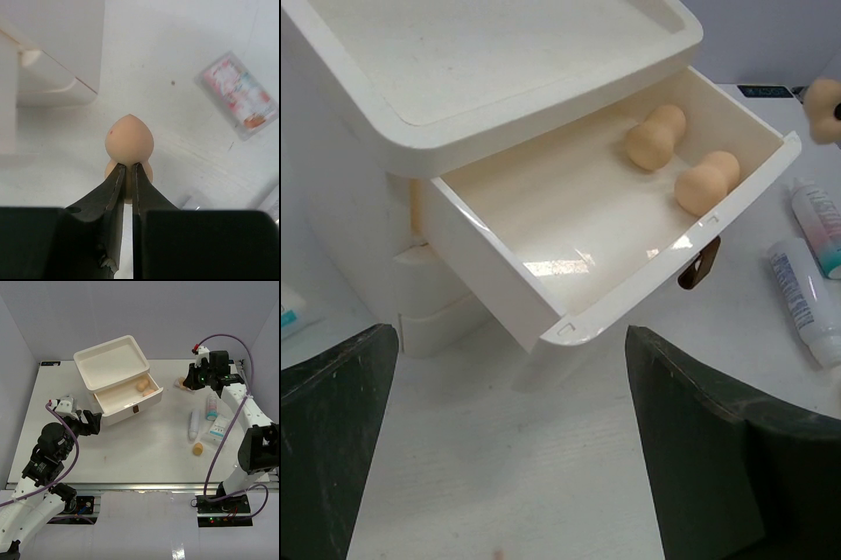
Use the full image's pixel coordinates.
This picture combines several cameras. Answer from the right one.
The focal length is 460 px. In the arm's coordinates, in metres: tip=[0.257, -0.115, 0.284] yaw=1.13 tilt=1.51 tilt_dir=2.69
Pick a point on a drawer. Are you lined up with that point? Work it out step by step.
Drawer: at (558, 220)
Where the gripper would land, going straight down: (450, 496)
Error right in the image ≈ 0.050 m
Error up in the image ≈ 0.154 m
Image right, in the arm's axes = (cos(yaw), sin(yaw)) = (cos(1.13), sin(1.13)) = (0.427, 0.904)
Image up, in the arm's axes = (-sin(yaw), cos(yaw)) = (-0.904, 0.427)
Move = error right * image right + error up * image up = 0.050 * (0.427, 0.904) + 0.154 * (-0.904, 0.427) = (-0.118, 0.111) m
Target = tip + move = (0.257, -0.115) + (-0.118, 0.111) = (0.139, -0.004) m
Distance to move = sqrt((-0.118)^2 + 0.111^2) = 0.162 m
Lined up (within 0.02 m)? 0.162 >= 0.02, so no
